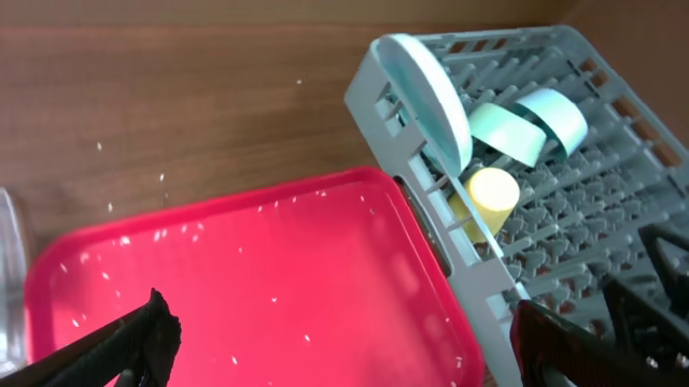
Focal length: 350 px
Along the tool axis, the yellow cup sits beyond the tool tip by twenty-nine centimetres.
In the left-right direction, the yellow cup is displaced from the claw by seventeen centimetres right.
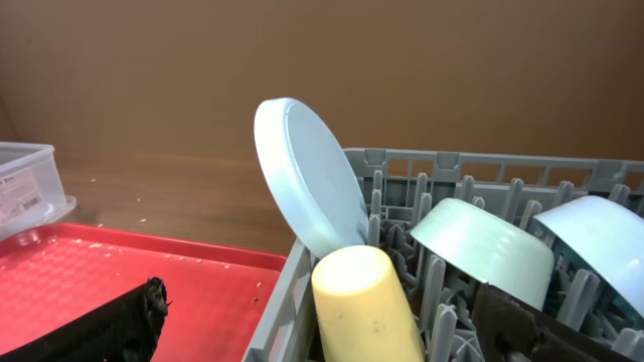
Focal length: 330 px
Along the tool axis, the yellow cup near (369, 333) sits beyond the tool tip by eight centimetres.
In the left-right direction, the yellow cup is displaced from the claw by three centimetres right.
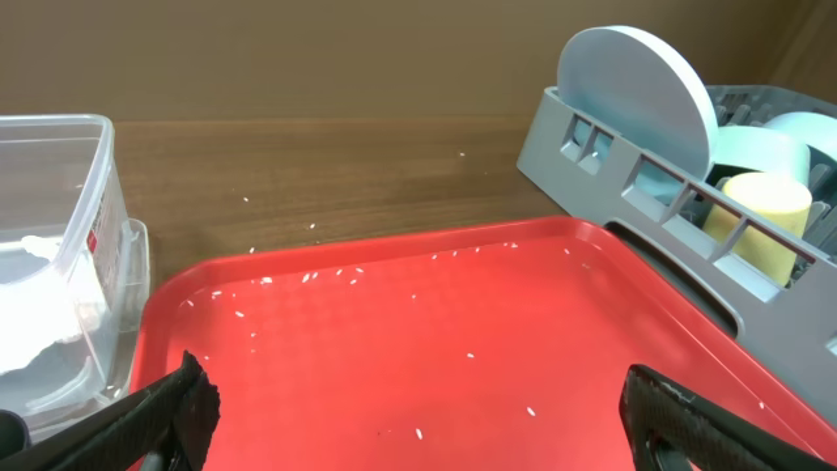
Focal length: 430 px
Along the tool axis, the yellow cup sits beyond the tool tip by twenty-four centimetres.
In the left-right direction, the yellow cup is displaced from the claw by twenty-eight centimetres right.
